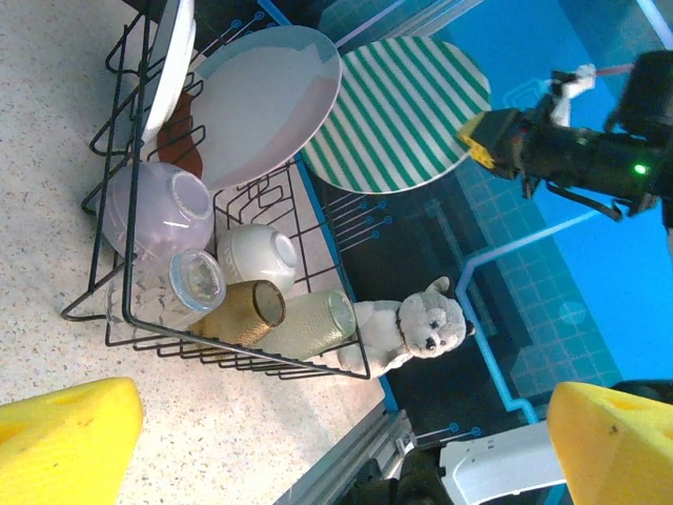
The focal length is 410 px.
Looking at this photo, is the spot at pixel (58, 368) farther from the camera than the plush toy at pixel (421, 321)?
no
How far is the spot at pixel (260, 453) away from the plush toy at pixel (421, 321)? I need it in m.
0.321 metres
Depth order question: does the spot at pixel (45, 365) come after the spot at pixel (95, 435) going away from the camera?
yes
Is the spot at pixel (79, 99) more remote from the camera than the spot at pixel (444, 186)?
no
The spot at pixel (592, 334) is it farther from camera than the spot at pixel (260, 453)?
yes
